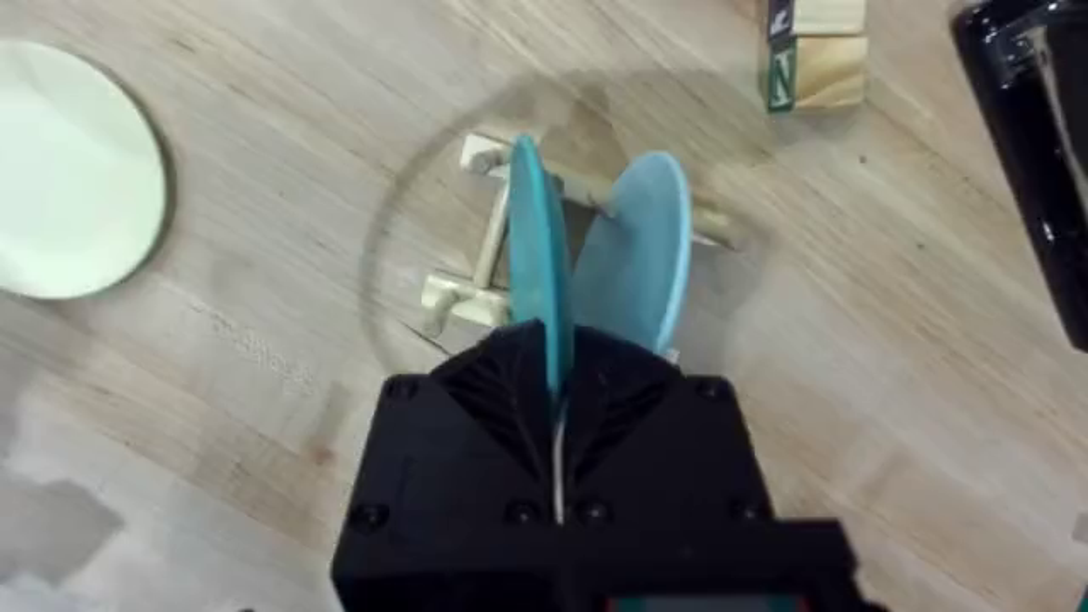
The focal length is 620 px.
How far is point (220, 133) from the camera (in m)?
0.287
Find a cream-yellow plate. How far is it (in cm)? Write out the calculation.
Location: (80, 155)
Edge pixels: (84, 62), (84, 294)
Apparent size = 294 − 62 = 232 px
True size ≈ 10.6 cm
Distance = focal length × true size / apparent size = 620 × 10.6 / 232 = 28.3 cm
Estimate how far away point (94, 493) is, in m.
0.325
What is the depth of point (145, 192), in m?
0.285
